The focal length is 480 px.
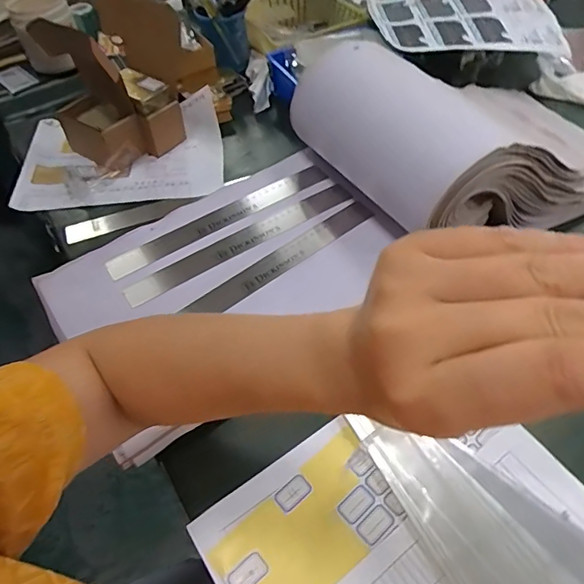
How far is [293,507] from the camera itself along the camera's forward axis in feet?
1.354

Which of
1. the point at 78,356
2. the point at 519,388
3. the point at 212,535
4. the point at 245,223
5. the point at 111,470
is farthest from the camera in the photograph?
the point at 111,470

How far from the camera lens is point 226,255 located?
1.804 ft

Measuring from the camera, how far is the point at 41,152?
2.408 ft

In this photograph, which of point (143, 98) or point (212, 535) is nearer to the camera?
point (212, 535)

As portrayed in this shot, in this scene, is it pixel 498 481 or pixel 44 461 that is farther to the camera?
pixel 498 481

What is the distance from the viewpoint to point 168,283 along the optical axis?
0.537m

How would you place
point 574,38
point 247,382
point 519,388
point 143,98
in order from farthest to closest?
point 574,38, point 143,98, point 247,382, point 519,388

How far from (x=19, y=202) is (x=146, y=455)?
0.427m

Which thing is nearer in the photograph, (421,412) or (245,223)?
(421,412)

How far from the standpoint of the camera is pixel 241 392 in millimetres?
263

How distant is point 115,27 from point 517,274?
864 mm

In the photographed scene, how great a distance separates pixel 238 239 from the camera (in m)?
0.563

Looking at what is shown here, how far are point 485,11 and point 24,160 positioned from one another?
754 mm

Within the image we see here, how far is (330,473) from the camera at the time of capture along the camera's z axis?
0.427 meters

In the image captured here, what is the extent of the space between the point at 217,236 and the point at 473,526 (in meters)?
0.391

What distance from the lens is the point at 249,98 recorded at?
789 millimetres

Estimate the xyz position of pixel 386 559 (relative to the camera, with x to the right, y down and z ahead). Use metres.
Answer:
(0.076, 0.214, 0.385)

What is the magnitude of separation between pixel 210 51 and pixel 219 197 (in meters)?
0.376

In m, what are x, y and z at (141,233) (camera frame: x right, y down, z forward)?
(-0.183, -0.071, 0.582)

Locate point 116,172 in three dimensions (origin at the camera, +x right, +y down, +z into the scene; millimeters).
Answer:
(-250, -170, 685)

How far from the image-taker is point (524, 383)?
125 millimetres

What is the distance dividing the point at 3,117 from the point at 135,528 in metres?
0.926
